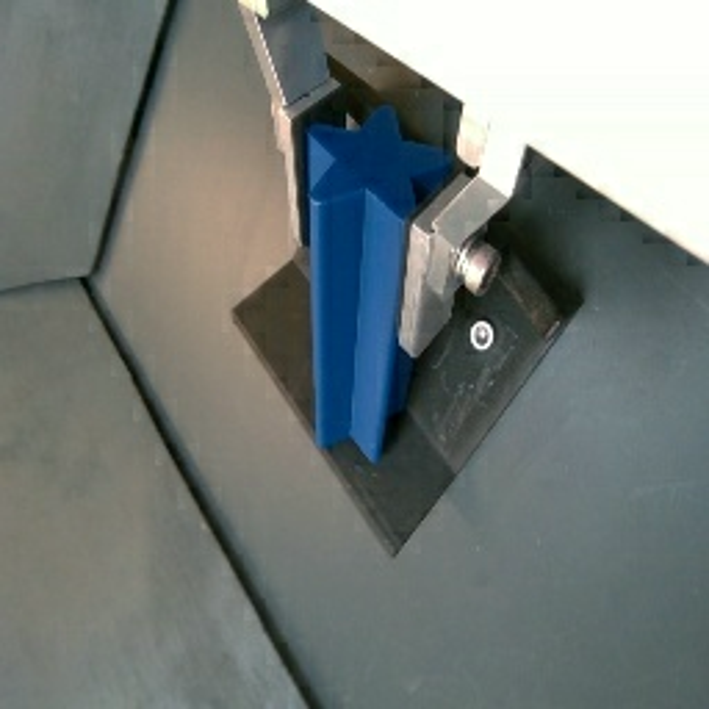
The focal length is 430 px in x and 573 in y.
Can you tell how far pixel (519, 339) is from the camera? ~17.7 cm
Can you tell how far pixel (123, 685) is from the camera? ~25.7 cm
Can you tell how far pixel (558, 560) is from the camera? ~18.4 cm
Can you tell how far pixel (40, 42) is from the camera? ~27.2 cm
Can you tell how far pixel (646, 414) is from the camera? ~16.2 cm
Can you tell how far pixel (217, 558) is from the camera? ~28.3 cm
